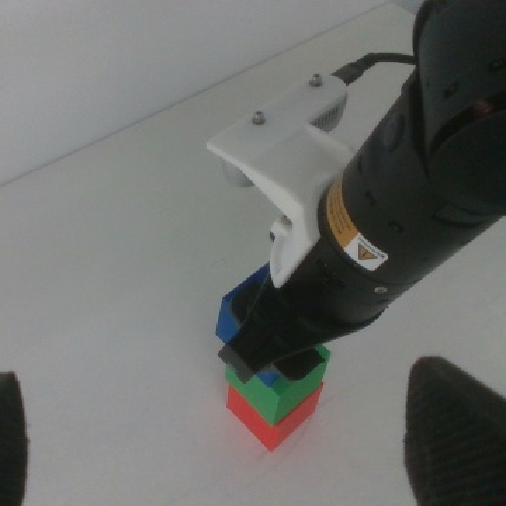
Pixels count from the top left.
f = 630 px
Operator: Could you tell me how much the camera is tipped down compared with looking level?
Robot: 51°
